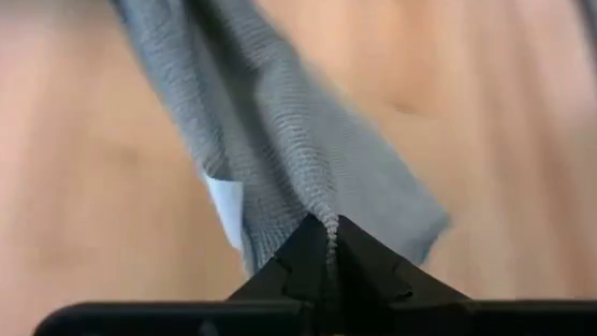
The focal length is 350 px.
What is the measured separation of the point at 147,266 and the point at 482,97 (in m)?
0.314

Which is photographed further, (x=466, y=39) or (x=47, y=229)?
(x=466, y=39)

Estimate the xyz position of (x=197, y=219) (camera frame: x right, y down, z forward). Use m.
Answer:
(-0.072, 0.037, 0.246)

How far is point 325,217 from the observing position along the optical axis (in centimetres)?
9.8

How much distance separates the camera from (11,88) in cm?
25.4

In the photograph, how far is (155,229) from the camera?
239 mm

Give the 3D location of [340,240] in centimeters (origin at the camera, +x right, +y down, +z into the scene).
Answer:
(1.1, 1.8, 8.7)

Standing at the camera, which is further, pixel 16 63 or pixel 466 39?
pixel 466 39

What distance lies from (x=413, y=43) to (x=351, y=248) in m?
0.298

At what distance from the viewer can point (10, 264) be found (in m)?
0.219

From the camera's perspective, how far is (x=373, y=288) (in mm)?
63

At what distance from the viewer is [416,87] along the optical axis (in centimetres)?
31.2

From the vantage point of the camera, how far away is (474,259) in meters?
0.269

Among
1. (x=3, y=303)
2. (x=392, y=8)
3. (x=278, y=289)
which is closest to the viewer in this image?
(x=278, y=289)

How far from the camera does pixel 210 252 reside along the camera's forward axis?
240 millimetres

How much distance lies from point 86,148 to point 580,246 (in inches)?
15.62

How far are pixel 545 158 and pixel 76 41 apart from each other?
1.347 feet
